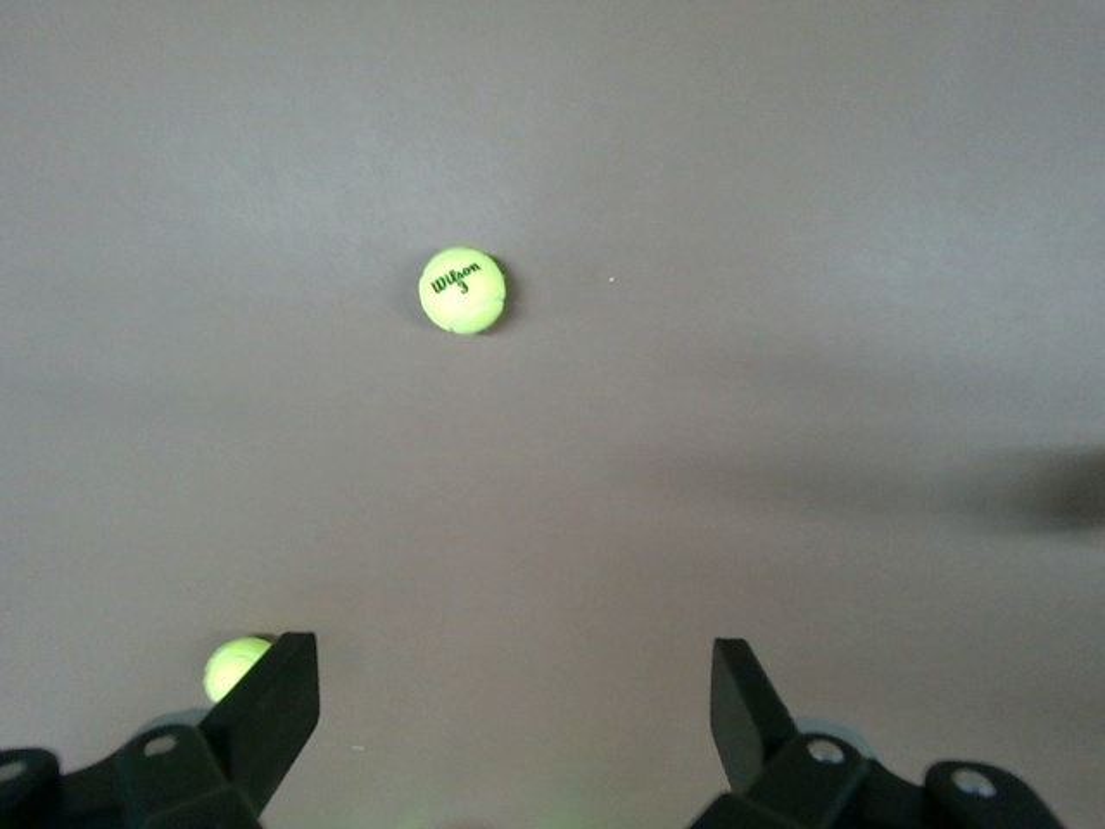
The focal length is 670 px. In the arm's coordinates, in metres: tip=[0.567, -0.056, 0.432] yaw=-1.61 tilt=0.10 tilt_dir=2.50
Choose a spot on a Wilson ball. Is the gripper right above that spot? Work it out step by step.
Wilson ball: pixel (465, 289)
Going straight down, the gripper lands at: (574, 408)
Gap right in the image ≈ -0.082 m
Gap up in the image ≈ 0.103 m
Image right, in the arm's axes = (cos(yaw), sin(yaw)) = (cos(-1.61), sin(-1.61)) = (-0.039, -0.999)
Image up, in the arm's axes = (-sin(yaw), cos(yaw)) = (0.999, -0.039)
Move = gap right * image right + gap up * image up = -0.082 * (-0.039, -0.999) + 0.103 * (0.999, -0.039) = (0.106, 0.078) m
Target = tip + move = (0.567, -0.056) + (0.106, 0.078) = (0.673, 0.022) m
Length of the move = sqrt(0.106^2 + 0.078^2) = 0.132 m
Lined up (within 0.02 m)? 0.132 >= 0.02, so no
